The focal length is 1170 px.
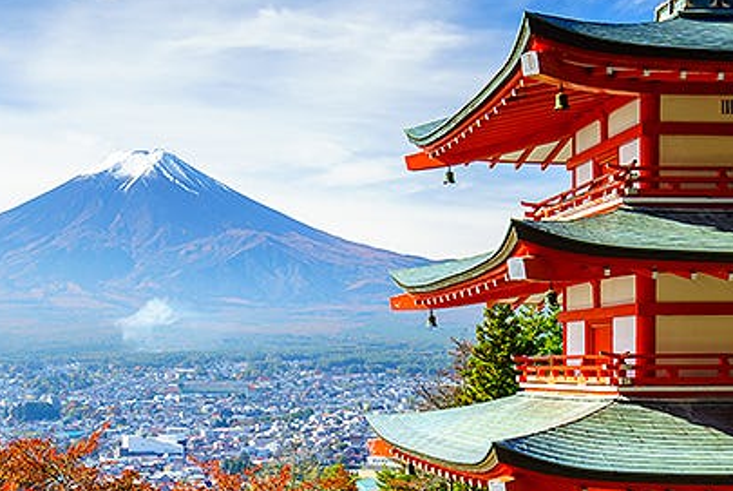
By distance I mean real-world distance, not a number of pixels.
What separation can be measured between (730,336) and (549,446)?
6.21 ft

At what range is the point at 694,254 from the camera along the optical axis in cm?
845

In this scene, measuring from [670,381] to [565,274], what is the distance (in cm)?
115

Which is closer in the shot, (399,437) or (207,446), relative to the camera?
(399,437)

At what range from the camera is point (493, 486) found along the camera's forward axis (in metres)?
9.28

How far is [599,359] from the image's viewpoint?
9.52 m

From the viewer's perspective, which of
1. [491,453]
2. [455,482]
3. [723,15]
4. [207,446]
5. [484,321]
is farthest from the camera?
[207,446]

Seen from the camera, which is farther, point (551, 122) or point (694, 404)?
point (551, 122)

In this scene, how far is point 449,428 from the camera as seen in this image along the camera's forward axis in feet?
36.5

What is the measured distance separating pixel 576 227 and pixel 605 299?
150cm

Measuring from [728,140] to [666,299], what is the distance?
1.38 meters

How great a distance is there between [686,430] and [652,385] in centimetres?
48

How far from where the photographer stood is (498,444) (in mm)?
8126

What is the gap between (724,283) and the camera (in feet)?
30.7

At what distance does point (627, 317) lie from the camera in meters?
9.77

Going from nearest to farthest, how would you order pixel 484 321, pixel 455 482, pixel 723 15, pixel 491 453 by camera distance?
pixel 491 453, pixel 723 15, pixel 455 482, pixel 484 321

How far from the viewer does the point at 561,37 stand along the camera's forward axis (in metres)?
8.41

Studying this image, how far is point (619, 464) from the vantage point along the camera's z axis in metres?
8.37

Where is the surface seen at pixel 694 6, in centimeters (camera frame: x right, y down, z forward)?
(292, -215, 1054)

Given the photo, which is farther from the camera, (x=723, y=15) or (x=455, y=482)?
(x=455, y=482)

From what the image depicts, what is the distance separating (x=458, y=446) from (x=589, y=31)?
11.5ft

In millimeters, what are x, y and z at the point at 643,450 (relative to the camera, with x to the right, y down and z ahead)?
(1941, 1425, 8613)

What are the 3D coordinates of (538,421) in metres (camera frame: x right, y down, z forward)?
(1.38, 1.40, 9.79)
